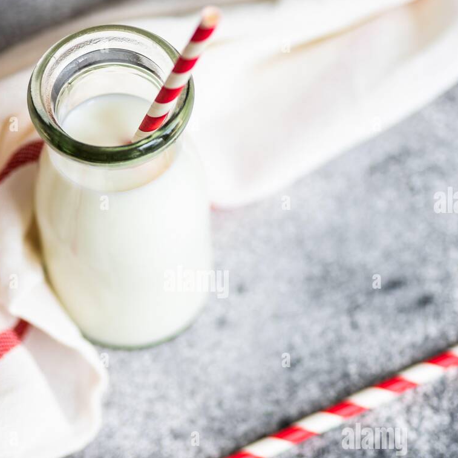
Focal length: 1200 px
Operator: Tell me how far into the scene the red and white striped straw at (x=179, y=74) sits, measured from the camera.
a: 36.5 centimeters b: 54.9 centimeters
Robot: a
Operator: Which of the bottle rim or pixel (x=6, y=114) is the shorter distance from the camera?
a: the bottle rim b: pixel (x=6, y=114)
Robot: a
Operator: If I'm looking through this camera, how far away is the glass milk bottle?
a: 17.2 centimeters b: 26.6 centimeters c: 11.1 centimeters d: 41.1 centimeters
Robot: d
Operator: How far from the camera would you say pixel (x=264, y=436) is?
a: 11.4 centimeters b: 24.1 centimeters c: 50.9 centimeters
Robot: c
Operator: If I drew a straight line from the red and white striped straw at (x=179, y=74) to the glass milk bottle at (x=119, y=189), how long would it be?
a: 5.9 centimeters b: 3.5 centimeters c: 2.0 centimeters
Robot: a
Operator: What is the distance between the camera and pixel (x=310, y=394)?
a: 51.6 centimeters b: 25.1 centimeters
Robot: a
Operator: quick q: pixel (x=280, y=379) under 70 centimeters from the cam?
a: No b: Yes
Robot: b
